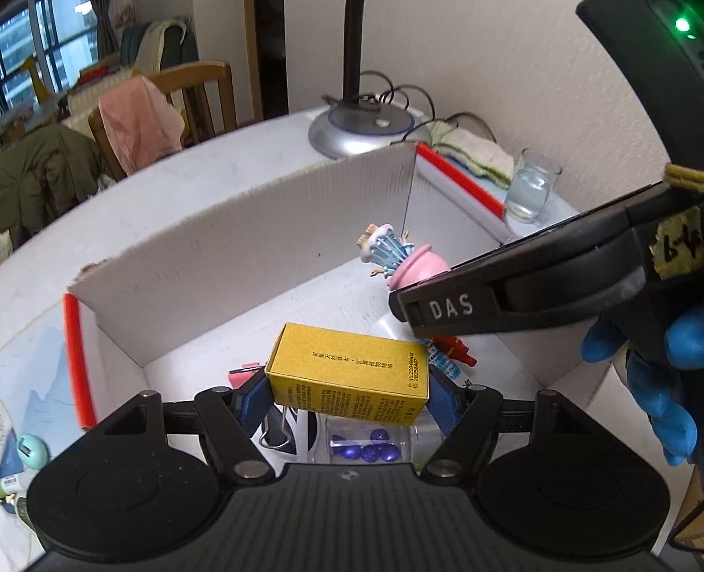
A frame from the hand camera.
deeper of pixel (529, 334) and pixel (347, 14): Pixel (347, 14).
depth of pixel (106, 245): 31 centimeters.
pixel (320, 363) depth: 13 centimeters.
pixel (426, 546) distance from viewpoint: 4 centimeters.
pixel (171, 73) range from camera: 70 centimeters.
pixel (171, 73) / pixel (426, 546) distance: 108 centimeters.
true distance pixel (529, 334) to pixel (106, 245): 45 centimeters.
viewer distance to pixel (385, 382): 13 centimeters.
